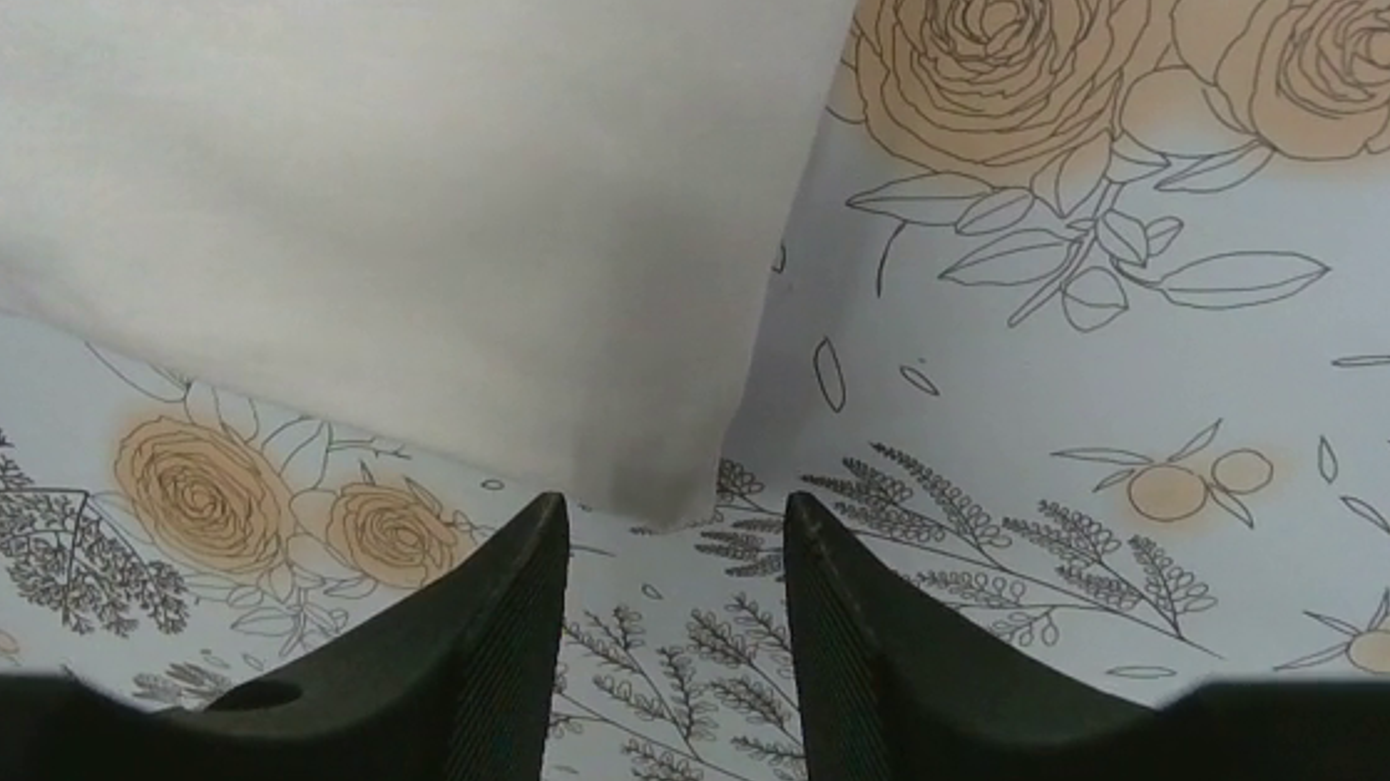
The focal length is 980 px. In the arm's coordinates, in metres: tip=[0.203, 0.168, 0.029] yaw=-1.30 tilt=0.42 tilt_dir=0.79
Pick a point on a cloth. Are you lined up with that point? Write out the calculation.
Cloth: pixel (374, 105)
Spot straight below the gripper: (697, 452)
Gap right in the image ~ -0.045 m
Gap up in the image ~ 0.057 m
Image right, in the arm's axes = (cos(yaw), sin(yaw)) = (cos(-1.30), sin(-1.30)) = (0.267, -0.964)
Image up, in the arm's axes = (-sin(yaw), cos(yaw)) = (0.964, 0.267)
Move = gap right * image right + gap up * image up = -0.045 * (0.267, -0.964) + 0.057 * (0.964, 0.267) = (0.043, 0.059) m
Target = tip + move = (0.203, 0.168) + (0.043, 0.059) = (0.246, 0.227) m
Length of the move = sqrt(0.043**2 + 0.059**2) = 0.073 m
Lined up (within 0.02 m)? 0.073 >= 0.02, so no
